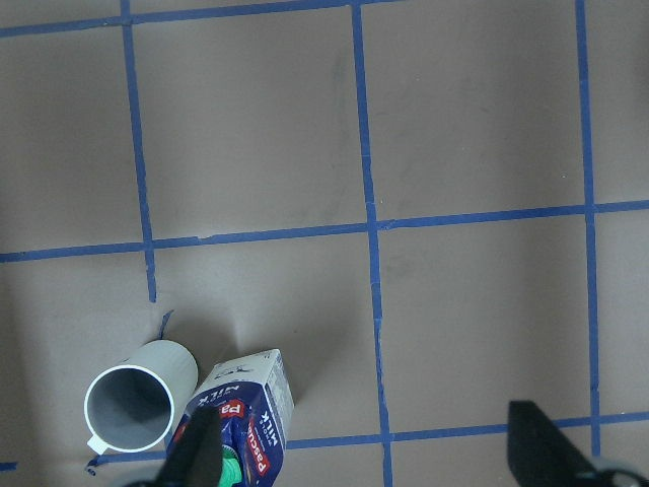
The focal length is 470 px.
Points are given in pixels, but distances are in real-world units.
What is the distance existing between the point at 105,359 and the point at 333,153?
13.33 inches

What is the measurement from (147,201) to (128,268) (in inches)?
3.01

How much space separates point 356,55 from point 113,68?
258 millimetres

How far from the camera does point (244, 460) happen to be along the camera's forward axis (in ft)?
1.105

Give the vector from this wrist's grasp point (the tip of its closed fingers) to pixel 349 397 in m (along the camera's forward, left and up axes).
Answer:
(0.366, -0.014, -0.114)

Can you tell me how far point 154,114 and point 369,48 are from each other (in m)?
0.238

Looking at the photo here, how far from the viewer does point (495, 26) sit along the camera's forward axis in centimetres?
49.5

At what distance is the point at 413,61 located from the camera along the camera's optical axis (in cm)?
49.8

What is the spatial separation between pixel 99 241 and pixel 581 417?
56.8 centimetres

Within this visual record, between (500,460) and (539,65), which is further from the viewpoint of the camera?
(500,460)

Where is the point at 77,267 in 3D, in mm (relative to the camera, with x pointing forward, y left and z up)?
(515, 272, -26)

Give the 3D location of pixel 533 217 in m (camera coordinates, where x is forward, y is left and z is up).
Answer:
(0.510, -0.224, 0.028)

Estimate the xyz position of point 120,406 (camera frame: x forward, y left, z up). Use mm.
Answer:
(475, 208, -164)

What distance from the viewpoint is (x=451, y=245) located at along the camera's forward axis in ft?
1.682

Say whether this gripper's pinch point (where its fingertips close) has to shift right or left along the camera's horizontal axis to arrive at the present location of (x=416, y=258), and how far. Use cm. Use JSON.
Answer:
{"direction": "right", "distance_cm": 8.6}

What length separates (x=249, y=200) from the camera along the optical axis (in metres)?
0.509

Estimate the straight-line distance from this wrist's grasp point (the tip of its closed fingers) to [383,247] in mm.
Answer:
360

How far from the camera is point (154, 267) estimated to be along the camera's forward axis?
515 mm

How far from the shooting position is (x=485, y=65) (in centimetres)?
49.8

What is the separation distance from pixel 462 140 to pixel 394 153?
0.074 m

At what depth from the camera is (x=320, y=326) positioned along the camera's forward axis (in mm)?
520

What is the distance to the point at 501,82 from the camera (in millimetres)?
500

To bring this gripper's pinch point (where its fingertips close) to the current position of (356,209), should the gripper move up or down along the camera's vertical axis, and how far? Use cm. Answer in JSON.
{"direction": "up", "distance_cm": 9.4}

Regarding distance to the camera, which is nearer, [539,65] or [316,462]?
[539,65]
